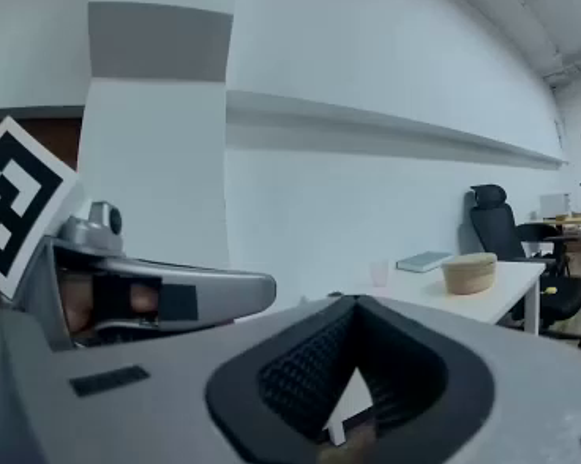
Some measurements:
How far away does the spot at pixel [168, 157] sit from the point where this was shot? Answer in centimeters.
63.5 cm or so.
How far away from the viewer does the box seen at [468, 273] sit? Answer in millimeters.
I'd estimate 653 mm.
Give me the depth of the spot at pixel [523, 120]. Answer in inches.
Estimated at 60.0 in.
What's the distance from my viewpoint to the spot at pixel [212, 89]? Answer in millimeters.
Its depth is about 655 mm.
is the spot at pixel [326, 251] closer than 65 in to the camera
Yes
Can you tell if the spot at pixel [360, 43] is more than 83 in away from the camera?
No
